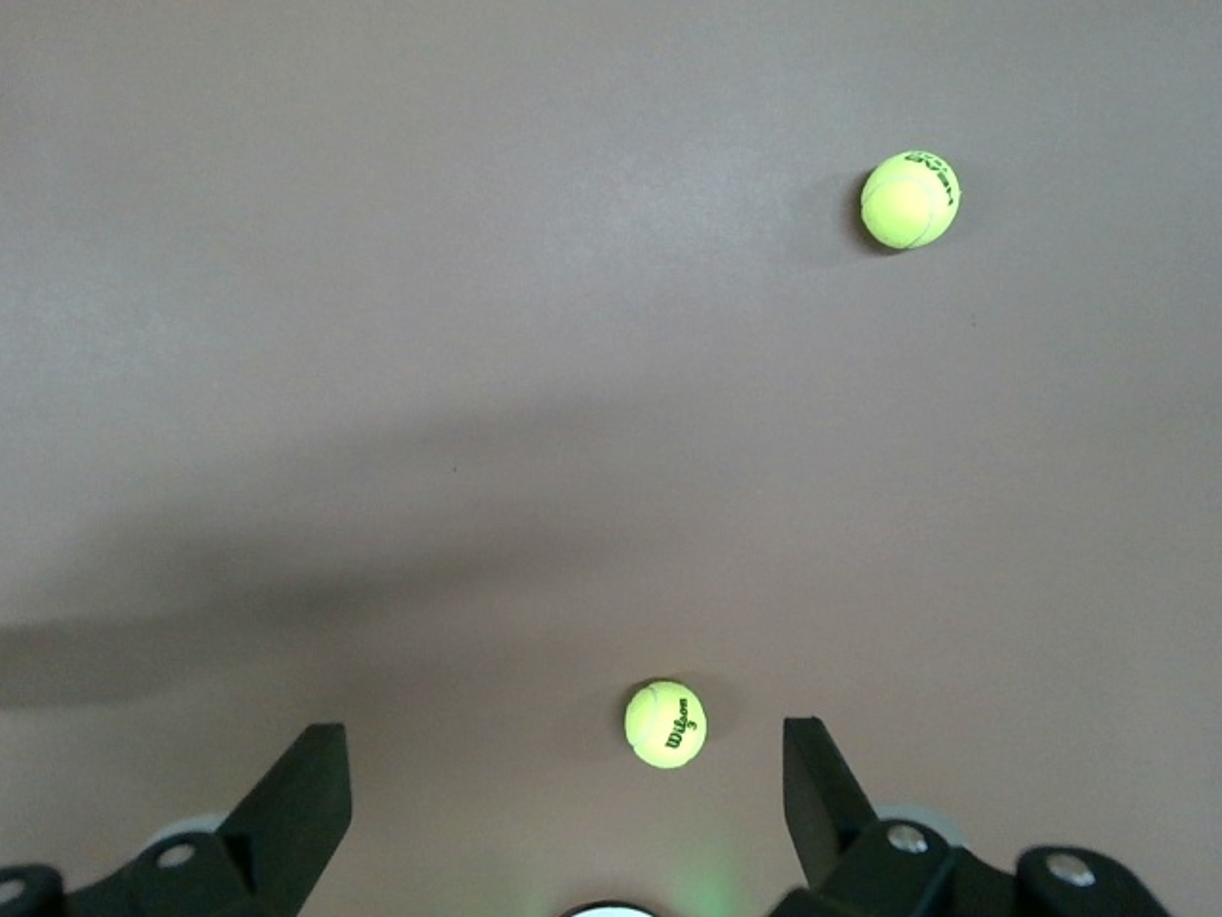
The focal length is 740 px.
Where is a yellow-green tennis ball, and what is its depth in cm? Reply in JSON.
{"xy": [909, 195], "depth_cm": 51.3}
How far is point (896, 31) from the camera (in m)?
0.535
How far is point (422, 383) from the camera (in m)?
0.584
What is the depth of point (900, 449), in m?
0.606
